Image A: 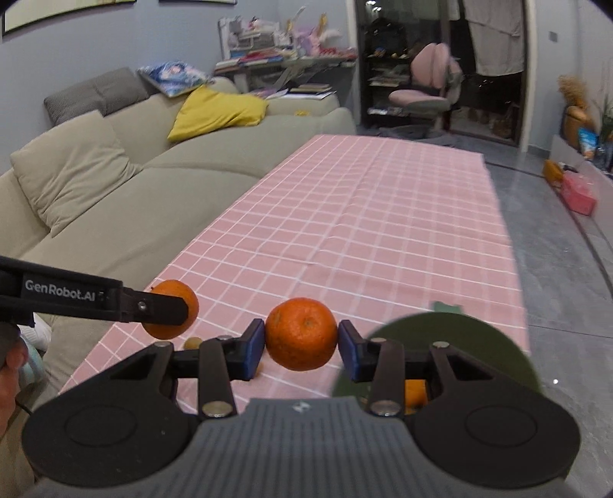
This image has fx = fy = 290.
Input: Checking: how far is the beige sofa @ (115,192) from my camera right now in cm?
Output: 77.9 centimetres
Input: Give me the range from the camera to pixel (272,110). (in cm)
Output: 142.8 centimetres
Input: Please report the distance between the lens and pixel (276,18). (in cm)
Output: 208.8 centimetres
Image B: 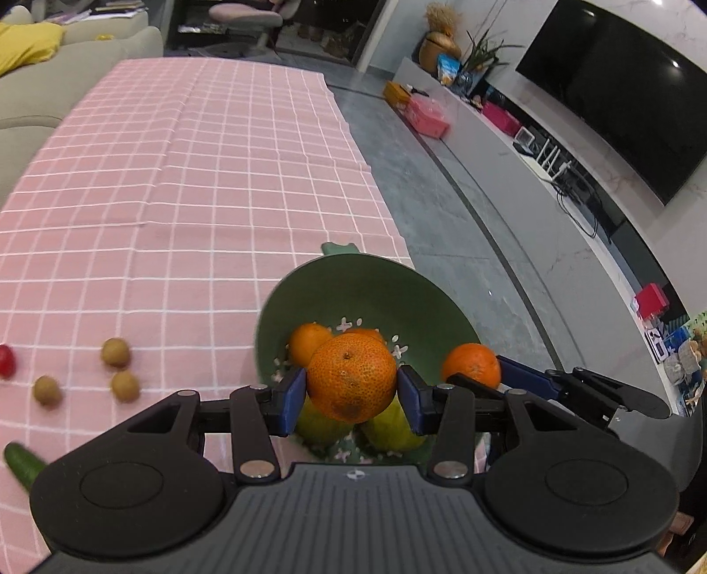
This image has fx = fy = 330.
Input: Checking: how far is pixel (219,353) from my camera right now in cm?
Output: 26.6 centimetres
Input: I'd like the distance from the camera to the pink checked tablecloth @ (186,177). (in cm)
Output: 37.3 centimetres
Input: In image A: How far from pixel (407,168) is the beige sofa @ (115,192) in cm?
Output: 89.4 centimetres
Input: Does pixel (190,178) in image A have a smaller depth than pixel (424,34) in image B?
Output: yes
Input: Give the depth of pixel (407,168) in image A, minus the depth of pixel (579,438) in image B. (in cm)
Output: 64.5 centimetres
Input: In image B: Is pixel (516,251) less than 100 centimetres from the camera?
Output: no
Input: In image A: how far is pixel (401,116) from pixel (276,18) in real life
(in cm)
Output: 160.0 centimetres
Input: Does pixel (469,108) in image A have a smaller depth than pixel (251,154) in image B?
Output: no
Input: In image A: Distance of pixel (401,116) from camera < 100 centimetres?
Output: no
